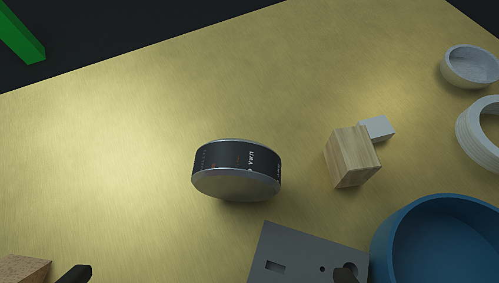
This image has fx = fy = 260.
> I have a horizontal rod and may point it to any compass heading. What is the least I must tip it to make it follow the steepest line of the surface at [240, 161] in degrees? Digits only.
8
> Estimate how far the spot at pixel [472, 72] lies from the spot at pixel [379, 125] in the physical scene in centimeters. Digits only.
17.8
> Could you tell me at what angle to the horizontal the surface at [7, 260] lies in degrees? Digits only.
57
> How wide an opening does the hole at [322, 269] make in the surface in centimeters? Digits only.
0.4
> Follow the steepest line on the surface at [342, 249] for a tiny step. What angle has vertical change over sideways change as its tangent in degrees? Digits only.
0
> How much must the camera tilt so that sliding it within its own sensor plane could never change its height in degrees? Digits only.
28
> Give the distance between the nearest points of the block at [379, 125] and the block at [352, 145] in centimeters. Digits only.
1.7
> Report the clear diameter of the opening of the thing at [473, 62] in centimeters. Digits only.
6.1
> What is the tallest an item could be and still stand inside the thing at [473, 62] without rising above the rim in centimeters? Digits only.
1.6
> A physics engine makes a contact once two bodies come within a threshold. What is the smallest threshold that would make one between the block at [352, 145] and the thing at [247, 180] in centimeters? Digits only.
5.8
